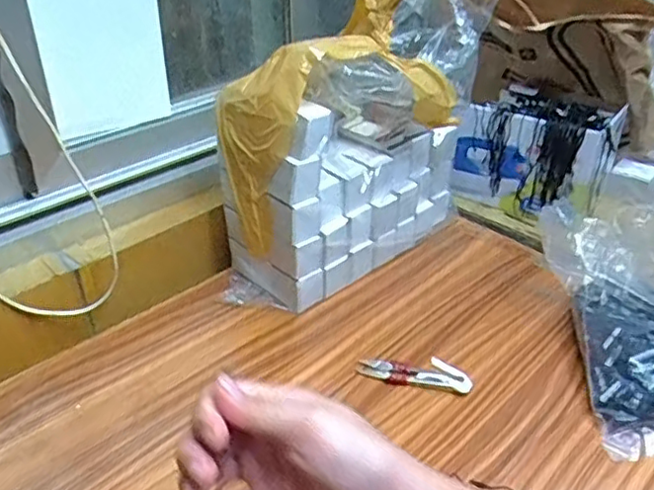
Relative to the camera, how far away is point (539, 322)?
0.683 m

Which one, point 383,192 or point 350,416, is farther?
point 383,192

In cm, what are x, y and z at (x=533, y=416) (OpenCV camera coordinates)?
(18.7, 15.5, 57.7)

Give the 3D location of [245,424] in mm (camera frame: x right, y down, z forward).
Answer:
(-38, 84, 298)

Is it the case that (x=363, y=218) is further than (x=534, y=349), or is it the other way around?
(x=363, y=218)

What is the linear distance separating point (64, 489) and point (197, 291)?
0.256 m

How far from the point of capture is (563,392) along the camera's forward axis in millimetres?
600

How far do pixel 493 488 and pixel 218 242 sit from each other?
415 mm

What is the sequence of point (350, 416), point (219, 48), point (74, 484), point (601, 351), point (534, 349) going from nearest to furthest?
point (350, 416), point (74, 484), point (601, 351), point (534, 349), point (219, 48)

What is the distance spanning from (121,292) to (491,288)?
0.412 m

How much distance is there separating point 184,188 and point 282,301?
0.207 metres

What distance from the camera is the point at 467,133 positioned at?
2.740ft

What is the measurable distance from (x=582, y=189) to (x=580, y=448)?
0.363 metres

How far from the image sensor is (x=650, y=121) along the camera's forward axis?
865mm

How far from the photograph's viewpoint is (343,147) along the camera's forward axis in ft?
2.367

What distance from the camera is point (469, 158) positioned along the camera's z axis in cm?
85.2

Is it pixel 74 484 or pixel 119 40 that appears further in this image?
pixel 119 40

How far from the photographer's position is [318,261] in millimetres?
681

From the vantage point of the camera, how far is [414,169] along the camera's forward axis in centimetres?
76.1

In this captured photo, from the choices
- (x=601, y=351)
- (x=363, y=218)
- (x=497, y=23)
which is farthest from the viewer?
(x=497, y=23)

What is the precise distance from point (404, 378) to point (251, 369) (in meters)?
0.151

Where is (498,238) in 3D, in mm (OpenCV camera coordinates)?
(219, -8, 818)

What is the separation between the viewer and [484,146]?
0.830m
